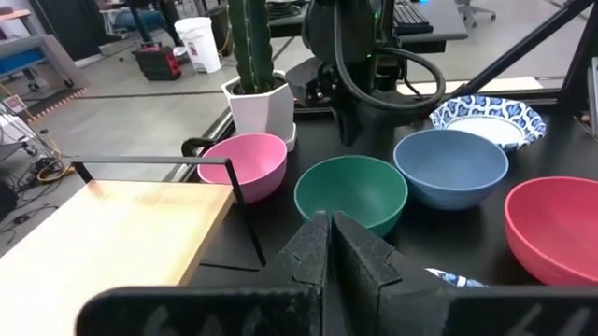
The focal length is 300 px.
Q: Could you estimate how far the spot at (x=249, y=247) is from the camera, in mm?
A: 439 mm
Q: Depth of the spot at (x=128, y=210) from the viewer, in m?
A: 0.311 m
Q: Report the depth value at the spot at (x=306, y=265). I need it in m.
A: 0.066 m
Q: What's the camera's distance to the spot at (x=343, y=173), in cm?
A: 46.8 cm
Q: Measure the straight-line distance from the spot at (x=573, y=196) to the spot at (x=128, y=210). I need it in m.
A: 0.512 m
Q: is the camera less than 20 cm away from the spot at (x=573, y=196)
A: nope
